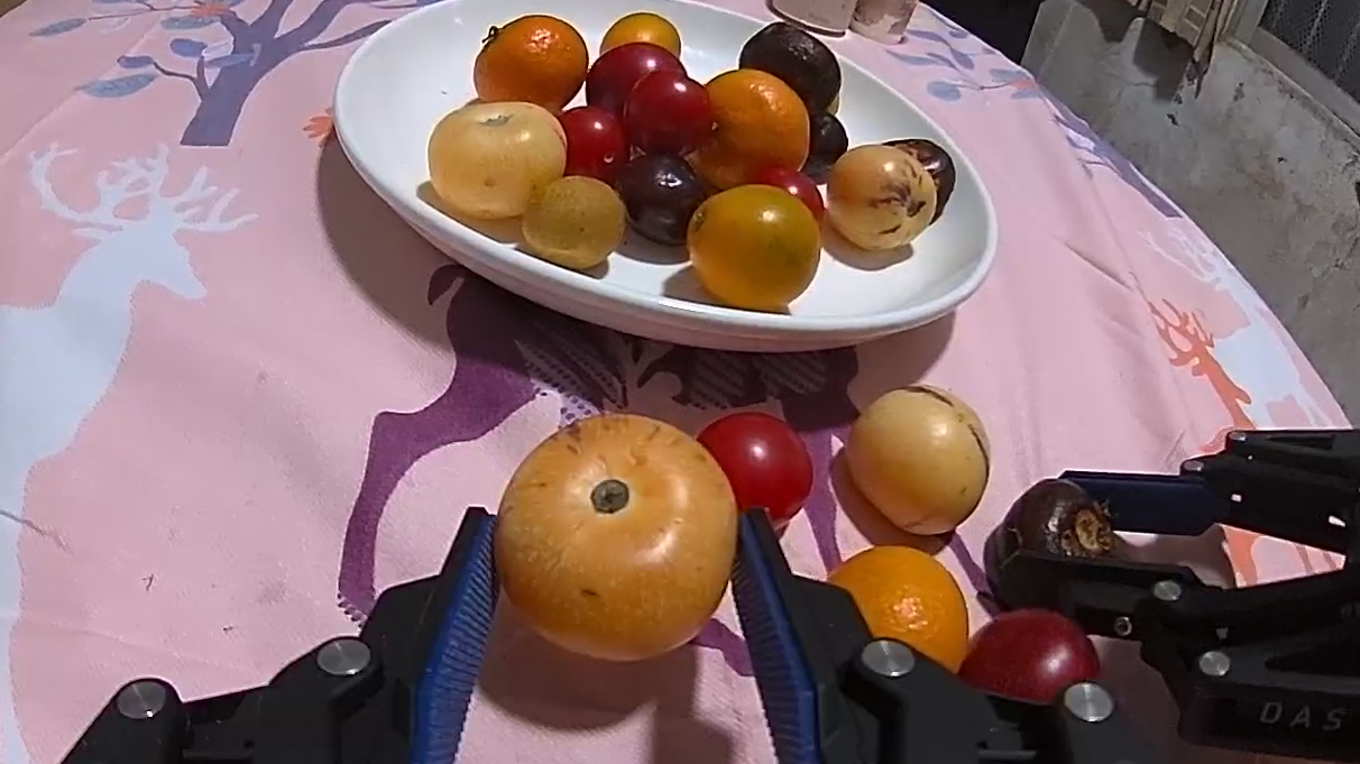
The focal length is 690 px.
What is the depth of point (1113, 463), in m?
0.201
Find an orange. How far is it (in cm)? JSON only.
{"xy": [906, 598], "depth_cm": 12.2}
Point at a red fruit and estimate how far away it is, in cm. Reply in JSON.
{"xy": [763, 457], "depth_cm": 15.0}
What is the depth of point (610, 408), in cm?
17.8
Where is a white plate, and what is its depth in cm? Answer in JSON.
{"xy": [407, 76], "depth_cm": 25.5}
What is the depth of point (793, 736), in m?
0.073
